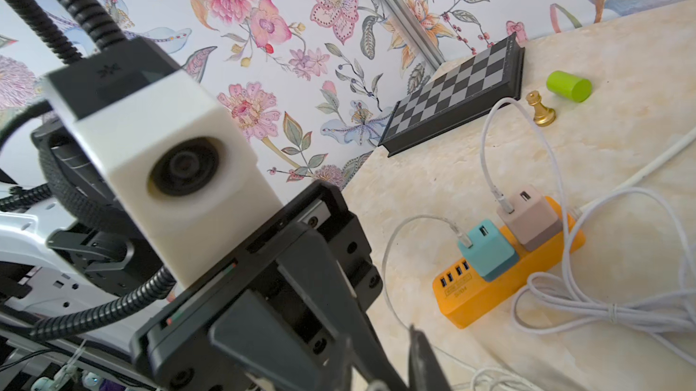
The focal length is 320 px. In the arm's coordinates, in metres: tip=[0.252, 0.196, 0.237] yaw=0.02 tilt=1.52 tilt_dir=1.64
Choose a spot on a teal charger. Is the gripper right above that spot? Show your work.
Teal charger: pixel (486, 252)
Spot straight below the gripper: (391, 361)
Error right in the picture ≈ -0.003 m
Error up in the picture ≈ 0.165 m
Picture right, in the arm's axes = (cos(yaw), sin(yaw)) = (cos(0.02), sin(0.02)) = (1.000, 0.020)
Picture up, in the arm's axes = (-sin(yaw), cos(yaw)) = (-0.020, 1.000)
Move = error right × picture right + error up × picture up = -0.003 × (1.000, 0.020) + 0.165 × (-0.020, 1.000) = (-0.006, 0.165) m
Goal = tip + move = (0.252, 0.196) + (-0.006, 0.165) = (0.246, 0.361) m
Length of the move = √((-0.006)² + 0.165²) = 0.165 m
Lined up (within 0.02 m)? 0.165 ≥ 0.02, so no
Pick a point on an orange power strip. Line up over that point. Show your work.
Orange power strip: pixel (512, 289)
Spot straight below the gripper: (391, 361)
Error right in the picture ≈ -0.007 m, after correcting for the viewing angle (in raw pixels, the point is right of the landing spot)
Error up in the picture ≈ 0.165 m
Picture right, in the arm's axes = (cos(yaw), sin(yaw)) = (cos(0.02), sin(0.02)) = (1.000, 0.020)
Picture up, in the arm's axes = (-sin(yaw), cos(yaw)) = (-0.020, 1.000)
Move = error right × picture right + error up × picture up = -0.007 × (1.000, 0.020) + 0.165 × (-0.020, 1.000) = (-0.010, 0.165) m
Goal = tip + move = (0.252, 0.196) + (-0.010, 0.165) = (0.242, 0.361) m
Length of the move = √((-0.010)² + 0.165²) = 0.165 m
Already lined up (within 0.02 m)? 0.165 ≥ 0.02, so no
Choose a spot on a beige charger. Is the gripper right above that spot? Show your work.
Beige charger: pixel (528, 221)
Spot straight below the gripper: (391, 361)
Error right in the picture ≈ 0.043 m
Error up in the picture ≈ 0.172 m
Picture right, in the arm's axes = (cos(yaw), sin(yaw)) = (cos(0.02), sin(0.02)) = (1.000, 0.020)
Picture up, in the arm's axes = (-sin(yaw), cos(yaw)) = (-0.020, 1.000)
Move = error right × picture right + error up × picture up = 0.043 × (1.000, 0.020) + 0.172 × (-0.020, 1.000) = (0.040, 0.173) m
Goal = tip + move = (0.252, 0.196) + (0.040, 0.173) = (0.292, 0.369) m
Length of the move = √(0.040² + 0.173²) = 0.178 m
Lined up (within 0.02 m)? 0.178 ≥ 0.02, so no
